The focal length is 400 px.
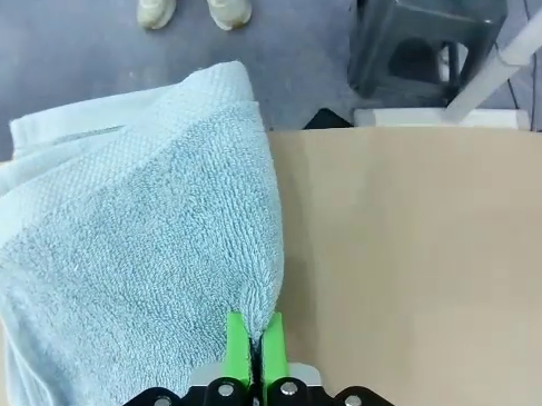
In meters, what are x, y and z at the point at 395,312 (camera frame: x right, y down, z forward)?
(0.058, 0.049, 0.175)

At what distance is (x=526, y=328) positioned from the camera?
165 millimetres

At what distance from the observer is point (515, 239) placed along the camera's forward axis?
6.70 inches

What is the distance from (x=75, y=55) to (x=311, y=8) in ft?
2.600

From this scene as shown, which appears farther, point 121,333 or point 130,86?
point 130,86

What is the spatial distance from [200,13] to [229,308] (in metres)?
1.208

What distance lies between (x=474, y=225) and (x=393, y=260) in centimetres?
4.4

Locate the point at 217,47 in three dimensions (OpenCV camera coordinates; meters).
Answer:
(-0.153, -0.466, 1.137)

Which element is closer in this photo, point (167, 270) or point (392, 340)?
point (167, 270)

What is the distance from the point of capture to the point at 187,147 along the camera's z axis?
0.144 metres

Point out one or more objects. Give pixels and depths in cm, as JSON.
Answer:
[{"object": "pale blue-grey terry towel", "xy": [131, 257], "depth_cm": 14.9}]

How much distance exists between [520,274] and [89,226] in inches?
7.69

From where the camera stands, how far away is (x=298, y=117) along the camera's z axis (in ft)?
3.576

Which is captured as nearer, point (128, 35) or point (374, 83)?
point (374, 83)

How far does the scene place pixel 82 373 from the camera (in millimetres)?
155

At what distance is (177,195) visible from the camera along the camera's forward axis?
14.5 cm

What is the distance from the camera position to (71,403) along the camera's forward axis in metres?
0.156

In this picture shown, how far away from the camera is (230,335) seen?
128 millimetres
